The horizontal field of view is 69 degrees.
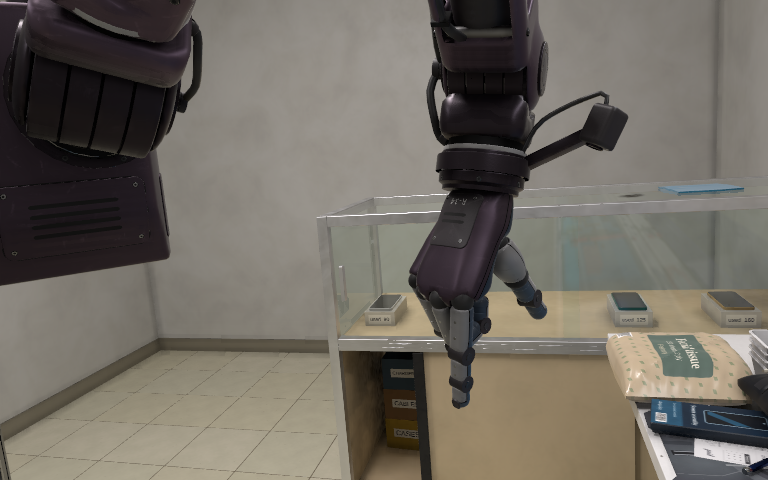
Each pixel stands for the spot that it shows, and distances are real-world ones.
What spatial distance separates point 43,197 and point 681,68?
2.803 meters

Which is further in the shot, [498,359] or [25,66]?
[498,359]

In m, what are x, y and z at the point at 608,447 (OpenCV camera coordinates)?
(0.593, 0.548, 1.489)

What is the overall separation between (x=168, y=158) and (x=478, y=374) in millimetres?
2503

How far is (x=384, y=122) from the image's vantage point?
9.766 ft

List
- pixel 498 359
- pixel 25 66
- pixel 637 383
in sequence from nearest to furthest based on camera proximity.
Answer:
pixel 25 66 → pixel 637 383 → pixel 498 359

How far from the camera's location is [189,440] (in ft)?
7.822

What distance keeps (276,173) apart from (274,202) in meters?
0.166

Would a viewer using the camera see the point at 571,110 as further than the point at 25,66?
Yes

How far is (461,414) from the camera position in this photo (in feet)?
5.166

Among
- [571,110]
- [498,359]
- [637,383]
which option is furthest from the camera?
[571,110]

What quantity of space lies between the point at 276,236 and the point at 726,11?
2.446 meters

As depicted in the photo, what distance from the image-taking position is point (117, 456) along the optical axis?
2298 millimetres

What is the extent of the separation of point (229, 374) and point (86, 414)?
701mm

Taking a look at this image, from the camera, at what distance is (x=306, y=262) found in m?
3.229

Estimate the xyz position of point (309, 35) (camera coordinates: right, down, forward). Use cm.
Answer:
(-39.6, -108.6, 299.3)

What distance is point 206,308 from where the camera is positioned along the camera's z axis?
344.7cm

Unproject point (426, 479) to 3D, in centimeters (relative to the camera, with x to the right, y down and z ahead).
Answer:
(12.3, 69.2, 162.8)

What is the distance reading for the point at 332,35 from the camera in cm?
296.3

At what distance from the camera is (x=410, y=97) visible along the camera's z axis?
9.582ft

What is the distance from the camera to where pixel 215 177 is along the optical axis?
327.6 cm

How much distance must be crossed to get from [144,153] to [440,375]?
128.8 centimetres

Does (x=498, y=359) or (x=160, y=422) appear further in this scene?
(x=160, y=422)
